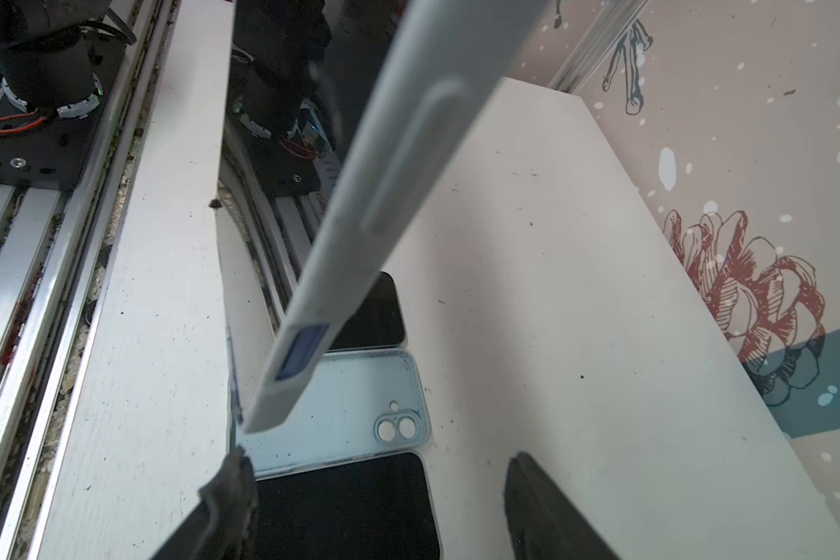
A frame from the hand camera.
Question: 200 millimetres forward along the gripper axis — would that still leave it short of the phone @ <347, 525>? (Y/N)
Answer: N

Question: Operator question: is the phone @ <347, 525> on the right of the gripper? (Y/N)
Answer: N

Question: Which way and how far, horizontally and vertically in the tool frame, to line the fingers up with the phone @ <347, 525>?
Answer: 23 millimetres to the left and 181 millimetres down

